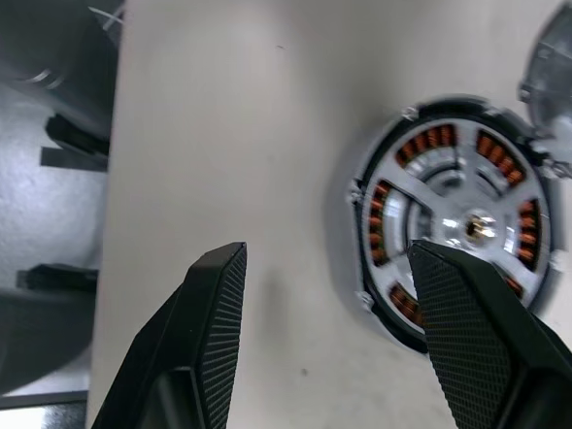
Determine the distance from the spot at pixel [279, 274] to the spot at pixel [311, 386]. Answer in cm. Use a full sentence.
The segment joining the spot at pixel [279, 274] and the spot at pixel [311, 386] has a length of 4.7 cm.

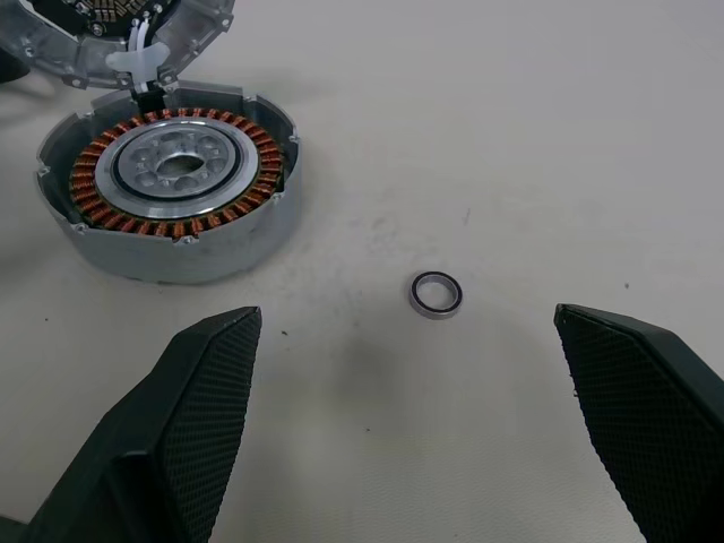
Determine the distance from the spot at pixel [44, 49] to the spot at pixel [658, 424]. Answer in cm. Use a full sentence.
The segment joining the spot at pixel [44, 49] and the spot at pixel [658, 424] has a length of 21.4 cm.

